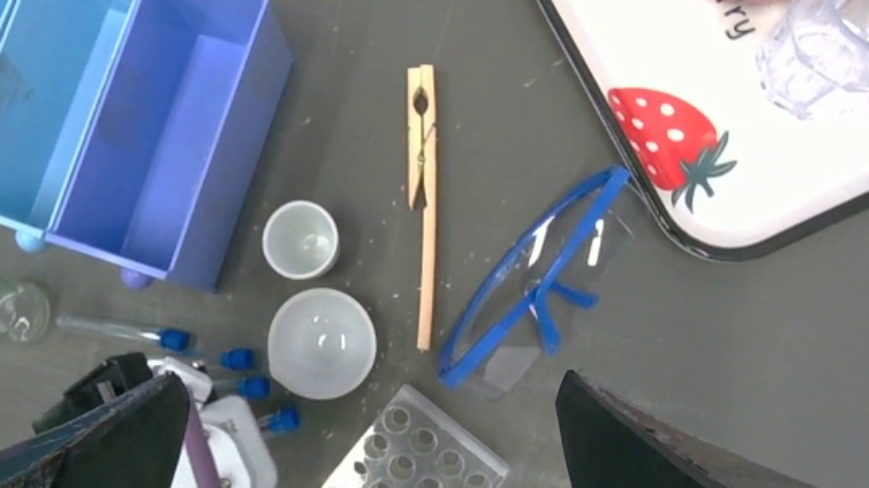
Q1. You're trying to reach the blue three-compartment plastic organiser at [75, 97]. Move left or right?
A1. Left for the blue three-compartment plastic organiser at [75, 97].

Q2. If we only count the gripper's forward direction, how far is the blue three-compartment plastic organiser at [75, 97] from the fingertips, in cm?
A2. About 30.9 cm along the axis.

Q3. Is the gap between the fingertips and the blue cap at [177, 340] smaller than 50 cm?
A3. Yes.

